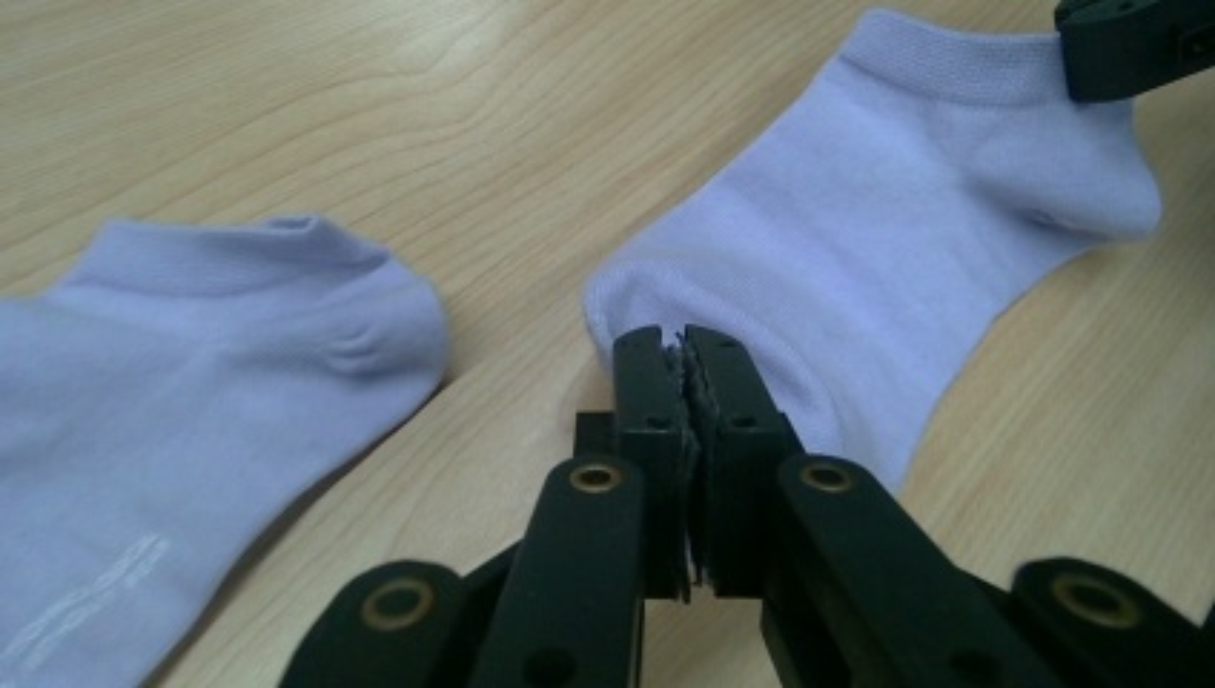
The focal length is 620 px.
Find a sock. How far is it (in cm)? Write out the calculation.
Position in the image: (935, 179)
Edge pixels: (764, 132), (977, 340)
Apparent size = √((977 - 764)² + (340 - 132)²) = 298 px
Real size ≈ 8.1 cm
Depth = focal length × real size / apparent size = 620 × 8.1 / 298 = 16.9 cm
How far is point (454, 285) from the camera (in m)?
0.164
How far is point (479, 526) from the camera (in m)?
0.137
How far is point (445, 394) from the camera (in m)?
0.150
